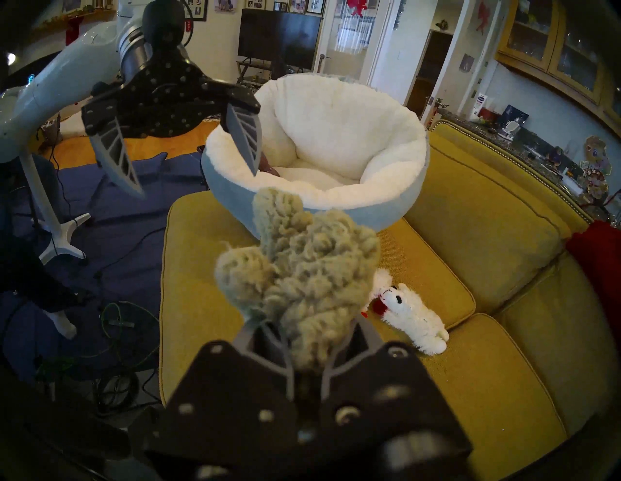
> Ranking the spot at pixel 396,120 and the spot at pixel 229,42 by distance from the camera, which comes out farther?
1. the spot at pixel 229,42
2. the spot at pixel 396,120
1
> What is the distance between the camera and the spot at pixel 409,383?
1. 2.2 cm
2. 10.7 cm
3. 6.3 cm
4. 3.7 cm
3
> how far away is the spot at pixel 209,277 from the spot at pixel 448,98
1. 200.1 cm
2. 340.3 cm
1
> What's the difference between how far the spot at pixel 147,283 is and how far the spot at pixel 209,277 is from the camera?
1. 128.9 cm
2. 66.1 cm
3. 33.9 cm
4. 17.4 cm
2
